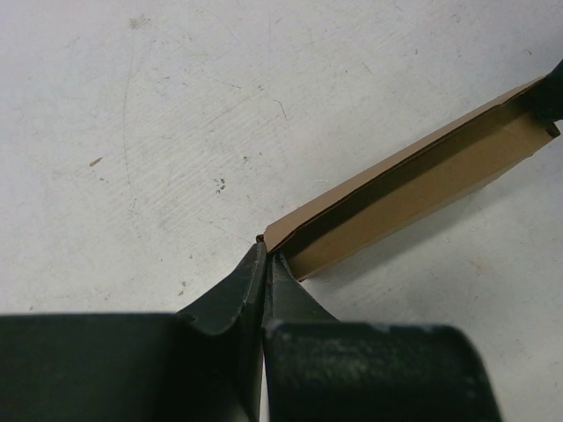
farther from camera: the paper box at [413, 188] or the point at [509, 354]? The point at [509, 354].
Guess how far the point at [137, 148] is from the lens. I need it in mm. 273 mm.
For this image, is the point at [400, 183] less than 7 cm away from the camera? No.
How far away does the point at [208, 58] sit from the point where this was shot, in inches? 10.9 in.
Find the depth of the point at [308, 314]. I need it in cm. 7.8 cm.
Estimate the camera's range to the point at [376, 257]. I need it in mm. 222 mm.
